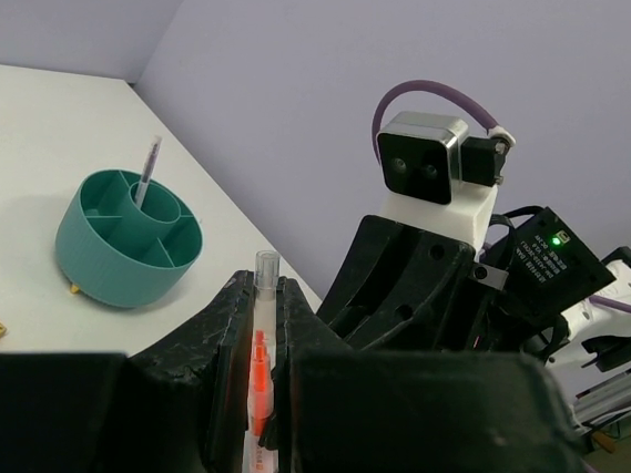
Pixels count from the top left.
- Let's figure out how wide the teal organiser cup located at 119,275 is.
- 5.3 inches
